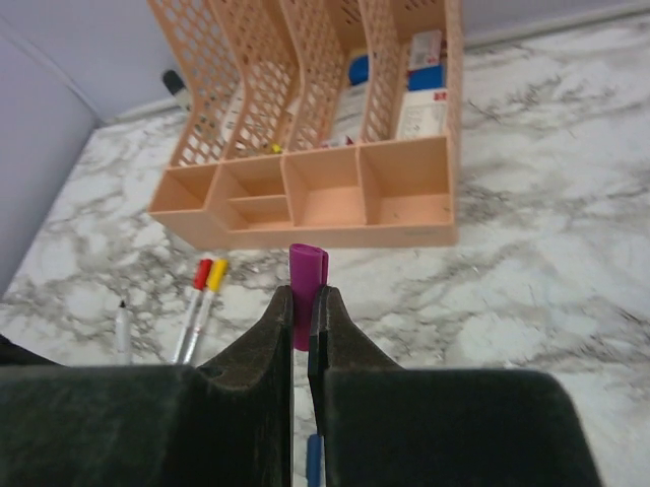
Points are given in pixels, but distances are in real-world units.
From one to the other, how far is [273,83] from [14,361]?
0.446 m

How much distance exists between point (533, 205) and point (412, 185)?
116 millimetres

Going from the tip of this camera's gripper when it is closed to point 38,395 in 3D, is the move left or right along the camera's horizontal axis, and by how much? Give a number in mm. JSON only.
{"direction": "left", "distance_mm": 17}

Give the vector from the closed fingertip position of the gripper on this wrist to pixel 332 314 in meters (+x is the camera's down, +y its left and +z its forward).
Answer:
(0.001, -0.008, -0.039)

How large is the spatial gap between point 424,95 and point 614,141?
7.57 inches

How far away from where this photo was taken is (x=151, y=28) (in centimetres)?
60.9

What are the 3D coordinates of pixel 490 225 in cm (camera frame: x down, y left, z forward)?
(-1.9, -15.7, 38.4)

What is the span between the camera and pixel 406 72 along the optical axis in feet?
1.673

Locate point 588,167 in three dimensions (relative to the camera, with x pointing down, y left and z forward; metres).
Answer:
(-0.074, -0.248, 0.376)

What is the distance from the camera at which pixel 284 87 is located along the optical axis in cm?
57.6

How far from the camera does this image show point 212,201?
0.423 meters

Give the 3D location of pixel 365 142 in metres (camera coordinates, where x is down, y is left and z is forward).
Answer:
(-0.100, -0.037, 0.389)

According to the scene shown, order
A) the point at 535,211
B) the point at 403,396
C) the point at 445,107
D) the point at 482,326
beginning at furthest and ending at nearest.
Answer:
the point at 445,107 > the point at 535,211 > the point at 482,326 > the point at 403,396

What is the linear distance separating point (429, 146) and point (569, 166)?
0.146 m

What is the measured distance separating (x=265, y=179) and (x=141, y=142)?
368 millimetres

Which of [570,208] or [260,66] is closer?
[570,208]

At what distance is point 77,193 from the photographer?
69.0cm

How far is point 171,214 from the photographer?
434 millimetres

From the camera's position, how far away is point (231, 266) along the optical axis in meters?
0.481

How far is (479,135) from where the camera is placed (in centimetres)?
43.9

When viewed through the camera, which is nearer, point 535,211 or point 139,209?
point 535,211

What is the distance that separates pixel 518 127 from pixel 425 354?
10.39 inches

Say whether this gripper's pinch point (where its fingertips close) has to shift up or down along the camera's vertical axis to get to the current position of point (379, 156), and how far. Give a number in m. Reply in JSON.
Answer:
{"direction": "up", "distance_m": 0.103}

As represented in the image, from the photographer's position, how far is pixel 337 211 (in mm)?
428

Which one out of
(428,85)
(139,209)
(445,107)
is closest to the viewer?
(445,107)

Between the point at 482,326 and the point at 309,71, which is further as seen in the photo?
the point at 309,71

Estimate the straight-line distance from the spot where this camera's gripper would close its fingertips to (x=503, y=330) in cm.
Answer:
24.9
